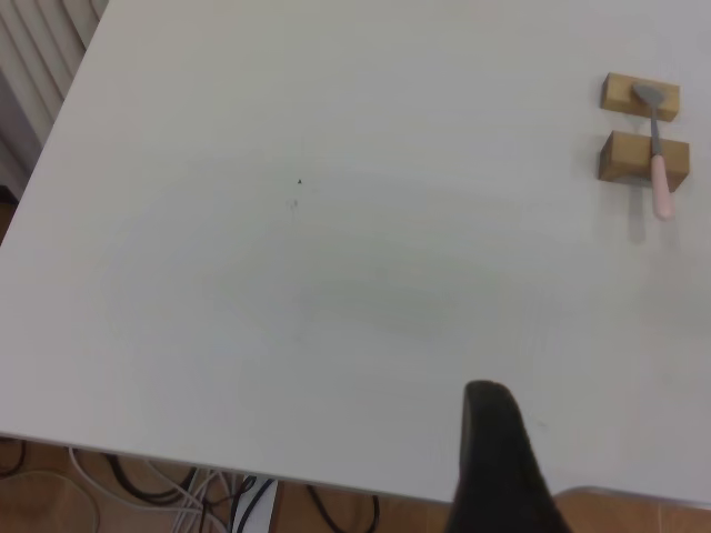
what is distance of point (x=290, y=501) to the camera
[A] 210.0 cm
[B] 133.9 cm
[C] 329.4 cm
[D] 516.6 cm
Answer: B
